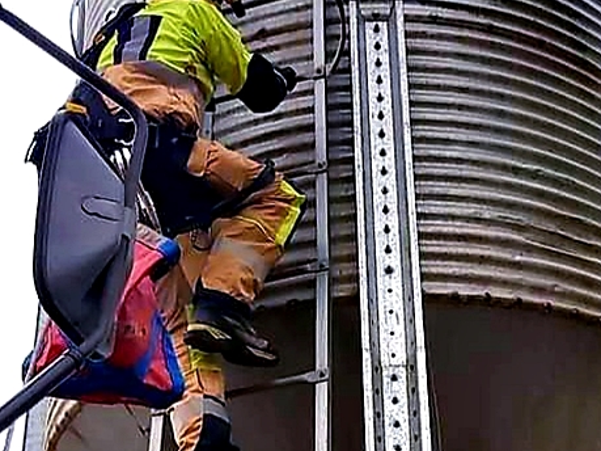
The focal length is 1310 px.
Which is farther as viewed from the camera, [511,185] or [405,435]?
[511,185]

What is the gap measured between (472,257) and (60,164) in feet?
8.37

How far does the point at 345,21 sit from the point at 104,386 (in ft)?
8.00

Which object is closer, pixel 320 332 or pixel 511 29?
pixel 320 332

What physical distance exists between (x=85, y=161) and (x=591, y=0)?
3.56 metres

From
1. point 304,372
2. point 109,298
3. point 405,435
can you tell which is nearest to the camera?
point 109,298

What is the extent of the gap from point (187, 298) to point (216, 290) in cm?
25

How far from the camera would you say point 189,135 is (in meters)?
3.80

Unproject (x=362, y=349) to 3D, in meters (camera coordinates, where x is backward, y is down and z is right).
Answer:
(-3.75, 0.35, 0.18)

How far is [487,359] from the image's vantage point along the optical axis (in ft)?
12.9

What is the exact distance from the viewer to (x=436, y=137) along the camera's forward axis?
4216mm

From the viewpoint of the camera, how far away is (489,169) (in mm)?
4191

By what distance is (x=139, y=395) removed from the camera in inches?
86.8

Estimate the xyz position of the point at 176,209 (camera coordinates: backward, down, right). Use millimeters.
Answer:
(-3890, -48, -361)

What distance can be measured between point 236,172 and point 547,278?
1.02 m

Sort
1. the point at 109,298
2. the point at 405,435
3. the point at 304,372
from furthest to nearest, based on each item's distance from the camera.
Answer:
the point at 304,372
the point at 405,435
the point at 109,298

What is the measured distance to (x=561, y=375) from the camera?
13.2 feet

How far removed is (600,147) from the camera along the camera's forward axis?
4.47 meters

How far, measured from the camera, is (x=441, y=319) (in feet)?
12.8

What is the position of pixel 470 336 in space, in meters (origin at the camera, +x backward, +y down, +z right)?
(-3.93, 0.33, 0.51)

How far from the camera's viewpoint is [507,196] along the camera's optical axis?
4158 mm

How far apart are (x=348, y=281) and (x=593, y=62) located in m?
1.35
